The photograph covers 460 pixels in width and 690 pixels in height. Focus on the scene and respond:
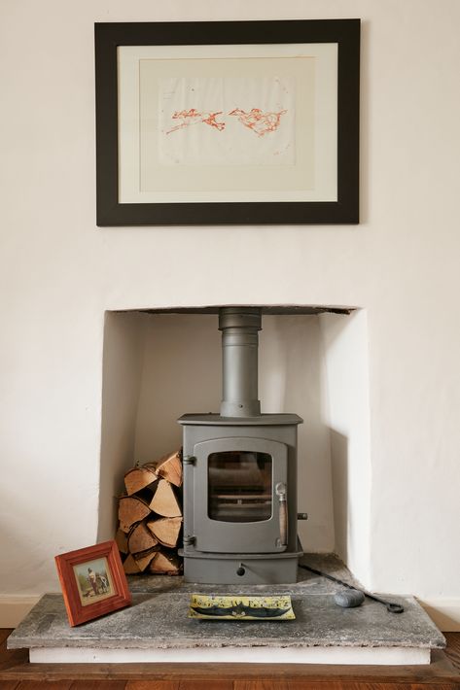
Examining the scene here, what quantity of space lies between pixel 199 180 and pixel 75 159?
1.53 feet

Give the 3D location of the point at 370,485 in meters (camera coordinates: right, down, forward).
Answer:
(0.51, 0.51, 2.18)

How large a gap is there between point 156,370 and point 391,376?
1.07 m

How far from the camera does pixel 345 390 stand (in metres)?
2.43

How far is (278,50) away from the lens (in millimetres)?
2176

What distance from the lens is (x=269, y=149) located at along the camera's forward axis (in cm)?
219

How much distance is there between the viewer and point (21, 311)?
2.24 meters

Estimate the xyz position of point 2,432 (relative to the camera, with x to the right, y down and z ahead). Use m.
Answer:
(-0.85, 0.33, 2.24)

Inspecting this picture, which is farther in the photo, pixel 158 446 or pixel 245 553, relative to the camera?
pixel 158 446

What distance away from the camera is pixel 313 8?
2.18 meters

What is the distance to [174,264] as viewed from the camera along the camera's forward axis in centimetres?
221

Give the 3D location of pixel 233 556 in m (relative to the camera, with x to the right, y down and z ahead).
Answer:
(0.01, 0.78, 2.21)

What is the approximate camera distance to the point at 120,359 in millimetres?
2438

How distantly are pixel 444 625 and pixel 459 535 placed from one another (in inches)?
13.0

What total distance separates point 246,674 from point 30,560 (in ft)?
2.96

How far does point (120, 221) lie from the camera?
2.20m

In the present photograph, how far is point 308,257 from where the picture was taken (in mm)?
2199

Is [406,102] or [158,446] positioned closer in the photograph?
[406,102]

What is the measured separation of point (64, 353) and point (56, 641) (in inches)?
38.1

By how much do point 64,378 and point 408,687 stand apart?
152 cm

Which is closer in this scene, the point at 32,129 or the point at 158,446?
the point at 32,129
